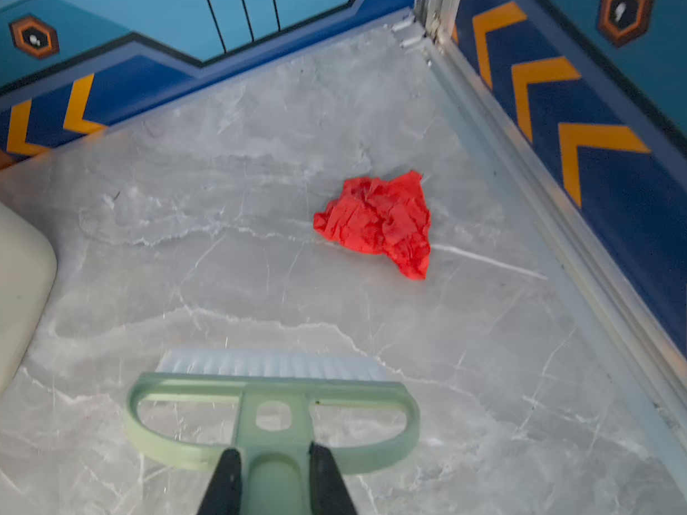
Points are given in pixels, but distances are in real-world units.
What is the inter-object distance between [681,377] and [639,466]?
0.11 metres

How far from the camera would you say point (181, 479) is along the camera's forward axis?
0.950 ft

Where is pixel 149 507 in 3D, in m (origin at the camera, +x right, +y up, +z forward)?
(-0.157, -0.189, 0.282)

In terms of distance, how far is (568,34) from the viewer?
0.37 m

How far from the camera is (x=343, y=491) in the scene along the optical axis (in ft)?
0.24

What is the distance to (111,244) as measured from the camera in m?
0.37

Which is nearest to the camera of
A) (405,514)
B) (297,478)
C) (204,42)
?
(297,478)

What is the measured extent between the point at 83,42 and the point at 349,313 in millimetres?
400

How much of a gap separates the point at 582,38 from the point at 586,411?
281 millimetres

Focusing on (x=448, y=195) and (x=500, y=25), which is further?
(x=500, y=25)

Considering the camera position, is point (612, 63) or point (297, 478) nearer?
point (297, 478)

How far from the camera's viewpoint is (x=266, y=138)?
417 mm

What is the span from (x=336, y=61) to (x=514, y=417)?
387 mm

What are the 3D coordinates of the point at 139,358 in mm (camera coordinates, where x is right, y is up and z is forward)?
(-193, -89, 325)

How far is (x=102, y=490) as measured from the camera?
28.5 cm

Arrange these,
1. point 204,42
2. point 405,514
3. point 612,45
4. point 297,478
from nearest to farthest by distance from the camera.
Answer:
point 297,478, point 405,514, point 612,45, point 204,42

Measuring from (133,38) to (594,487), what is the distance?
56.5 cm

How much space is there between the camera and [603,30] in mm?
338

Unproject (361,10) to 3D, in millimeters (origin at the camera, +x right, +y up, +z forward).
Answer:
(19, 297, 490)

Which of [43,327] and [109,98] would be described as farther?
[109,98]

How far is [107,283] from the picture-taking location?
1.162ft

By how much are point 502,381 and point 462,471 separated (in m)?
0.07

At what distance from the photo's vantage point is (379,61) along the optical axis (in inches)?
17.80
